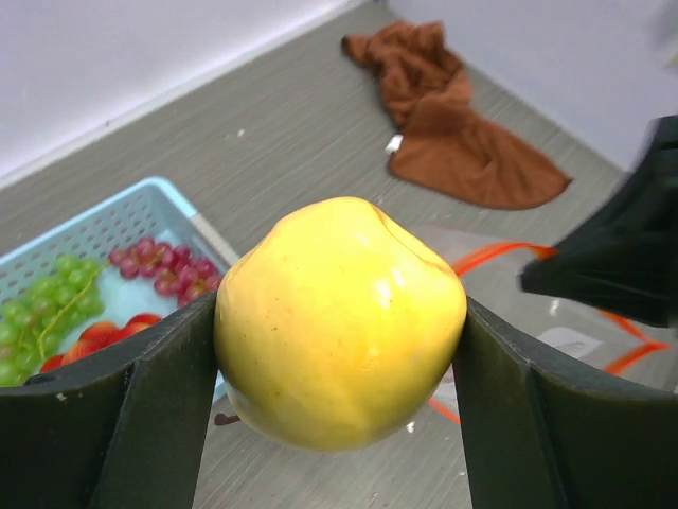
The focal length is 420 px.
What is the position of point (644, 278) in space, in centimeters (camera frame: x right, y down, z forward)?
(15.9, 1.2, 21.4)

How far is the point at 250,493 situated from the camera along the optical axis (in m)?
0.367

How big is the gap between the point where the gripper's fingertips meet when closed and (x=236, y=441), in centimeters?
29.7

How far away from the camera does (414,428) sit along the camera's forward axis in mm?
410

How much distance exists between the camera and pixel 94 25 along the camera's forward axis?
0.465 m

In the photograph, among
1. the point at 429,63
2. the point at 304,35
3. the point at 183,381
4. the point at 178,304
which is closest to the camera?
the point at 183,381

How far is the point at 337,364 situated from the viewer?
0.340ft

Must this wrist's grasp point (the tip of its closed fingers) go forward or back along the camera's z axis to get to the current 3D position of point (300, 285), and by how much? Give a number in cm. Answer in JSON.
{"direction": "back", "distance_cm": 4.0}

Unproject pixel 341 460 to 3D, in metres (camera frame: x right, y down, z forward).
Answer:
(0.002, 0.192, 0.388)

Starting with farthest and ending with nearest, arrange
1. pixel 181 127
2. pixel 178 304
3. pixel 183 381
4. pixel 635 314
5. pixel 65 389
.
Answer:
pixel 181 127 → pixel 178 304 → pixel 635 314 → pixel 183 381 → pixel 65 389

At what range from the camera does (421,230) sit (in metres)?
0.523

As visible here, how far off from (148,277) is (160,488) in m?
0.377

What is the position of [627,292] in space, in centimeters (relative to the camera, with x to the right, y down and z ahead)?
(15.7, 2.0, 22.4)

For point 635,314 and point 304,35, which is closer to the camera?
point 635,314

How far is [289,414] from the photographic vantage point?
0.109 m

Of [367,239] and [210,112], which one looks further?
[210,112]

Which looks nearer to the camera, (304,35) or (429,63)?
(429,63)

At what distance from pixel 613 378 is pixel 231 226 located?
1.497 feet

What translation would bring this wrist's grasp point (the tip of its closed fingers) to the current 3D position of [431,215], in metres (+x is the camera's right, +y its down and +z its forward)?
(0.121, -0.069, 0.387)

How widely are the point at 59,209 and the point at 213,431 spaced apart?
31.2 cm

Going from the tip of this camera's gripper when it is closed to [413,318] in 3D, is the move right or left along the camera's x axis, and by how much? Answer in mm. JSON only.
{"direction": "right", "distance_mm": 22}

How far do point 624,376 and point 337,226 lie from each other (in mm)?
495

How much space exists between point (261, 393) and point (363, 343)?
0.106 feet

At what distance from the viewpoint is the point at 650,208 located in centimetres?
18.3

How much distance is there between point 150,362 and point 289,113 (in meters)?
0.547

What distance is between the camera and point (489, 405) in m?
0.104

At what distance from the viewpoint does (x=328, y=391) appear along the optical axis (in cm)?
10.5
